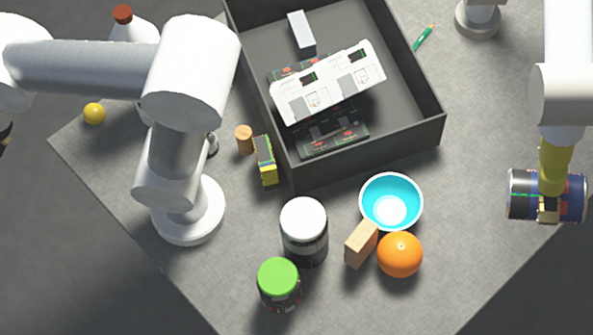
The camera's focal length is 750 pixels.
Of the jar at column 304, row 233 and the can at column 529, row 195, the camera is closer to the can.
Of the surface at column 288, row 64 and the box at column 360, row 243, the camera is closer to the box at column 360, row 243.
Of the surface at column 371, row 18 and the surface at column 565, row 316, the camera is closer to the surface at column 371, row 18.
From the lens, the surface at column 259, row 45 is about 1.58 metres away.
Looking through the camera, the cylinder at column 244, row 140 is about 1.41 metres away.
